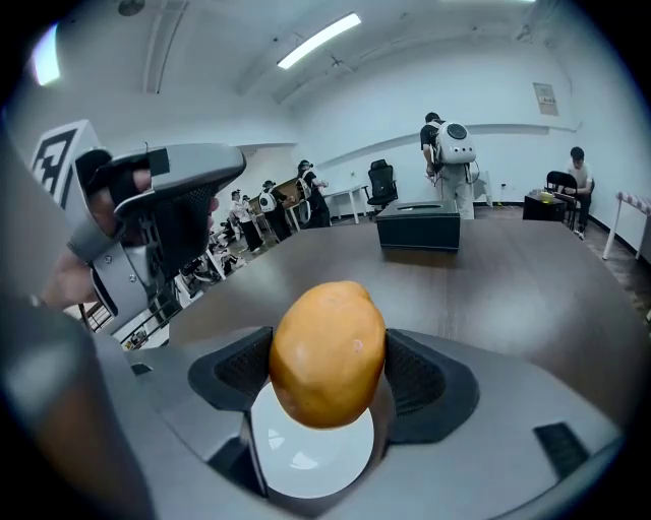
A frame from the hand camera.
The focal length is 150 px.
From the lens, the spot at pixel 428,206 is about thirty-five centimetres away.
Of the spot at pixel 342,117 and the spot at pixel 411,220, the one nearer the lens is the spot at pixel 411,220.
Looking at the spot at pixel 241,225 and the spot at pixel 328,134, the camera sits closer to the spot at pixel 328,134.
